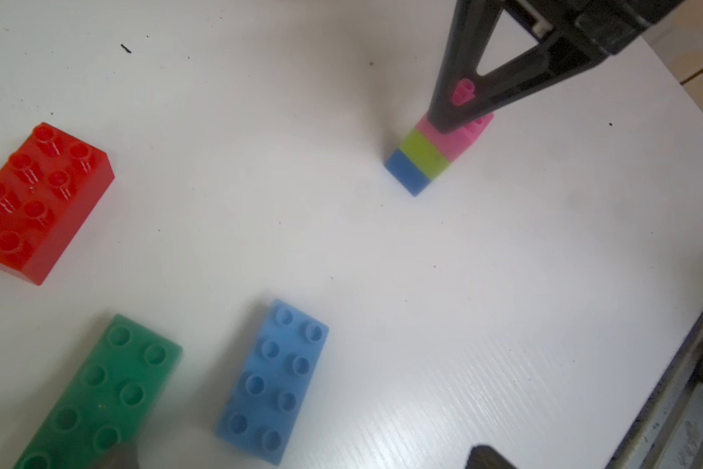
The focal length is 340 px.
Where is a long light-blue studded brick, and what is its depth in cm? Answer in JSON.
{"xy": [274, 382], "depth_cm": 15.3}
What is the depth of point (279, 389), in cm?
15.2
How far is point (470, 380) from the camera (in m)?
0.207
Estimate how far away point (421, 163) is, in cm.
21.8
